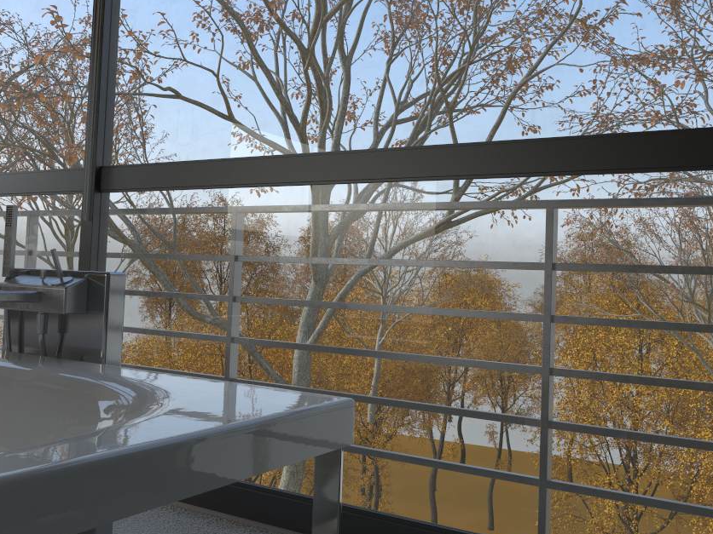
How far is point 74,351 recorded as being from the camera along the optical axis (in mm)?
1868

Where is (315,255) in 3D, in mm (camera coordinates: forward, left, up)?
(14274, 781, 213)

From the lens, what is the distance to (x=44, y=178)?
2799mm

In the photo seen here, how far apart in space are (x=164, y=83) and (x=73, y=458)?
142 inches

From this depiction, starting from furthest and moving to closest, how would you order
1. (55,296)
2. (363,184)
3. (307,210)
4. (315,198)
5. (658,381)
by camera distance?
(315,198), (307,210), (658,381), (363,184), (55,296)

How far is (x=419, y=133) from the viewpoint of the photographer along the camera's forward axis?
14964 millimetres

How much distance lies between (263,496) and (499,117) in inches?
451

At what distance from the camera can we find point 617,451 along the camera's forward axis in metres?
3.18

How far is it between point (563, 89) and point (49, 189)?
7.45 feet

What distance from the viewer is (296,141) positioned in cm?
376

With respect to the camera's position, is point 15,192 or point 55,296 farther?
point 15,192

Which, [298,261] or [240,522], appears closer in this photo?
[240,522]

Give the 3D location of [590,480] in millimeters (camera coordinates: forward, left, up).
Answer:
(49325, -15060, -13752)

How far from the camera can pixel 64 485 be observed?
853 mm

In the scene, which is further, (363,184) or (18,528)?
(363,184)

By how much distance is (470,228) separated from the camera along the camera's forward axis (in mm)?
3472

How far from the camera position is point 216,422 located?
1.12 m

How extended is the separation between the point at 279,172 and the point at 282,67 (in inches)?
72.6

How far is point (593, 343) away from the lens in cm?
5130

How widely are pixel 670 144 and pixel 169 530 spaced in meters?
1.65

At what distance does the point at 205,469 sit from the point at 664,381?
14.2 ft

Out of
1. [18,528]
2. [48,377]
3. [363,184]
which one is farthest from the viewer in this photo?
[363,184]

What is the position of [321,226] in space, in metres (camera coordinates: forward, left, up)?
(14.65, 0.67, 0.78)
